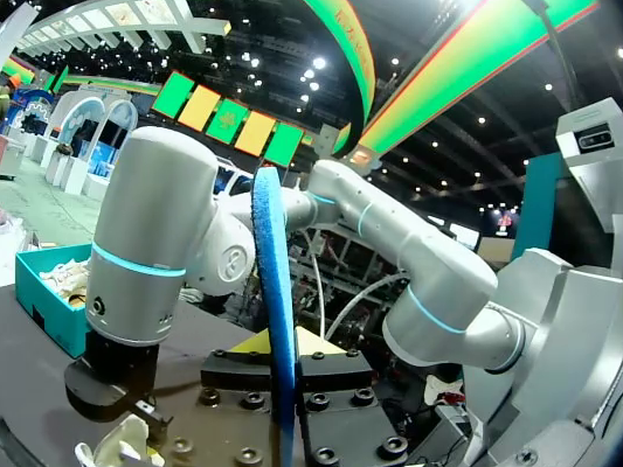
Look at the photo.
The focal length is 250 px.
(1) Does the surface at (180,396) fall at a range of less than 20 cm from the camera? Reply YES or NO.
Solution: NO
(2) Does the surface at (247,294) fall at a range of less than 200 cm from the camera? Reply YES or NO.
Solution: NO
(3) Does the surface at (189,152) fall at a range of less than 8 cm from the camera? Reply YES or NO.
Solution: NO
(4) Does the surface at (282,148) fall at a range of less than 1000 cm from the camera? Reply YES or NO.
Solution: YES
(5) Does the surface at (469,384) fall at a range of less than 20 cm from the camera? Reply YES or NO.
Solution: NO
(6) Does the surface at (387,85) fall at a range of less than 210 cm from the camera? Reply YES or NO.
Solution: NO
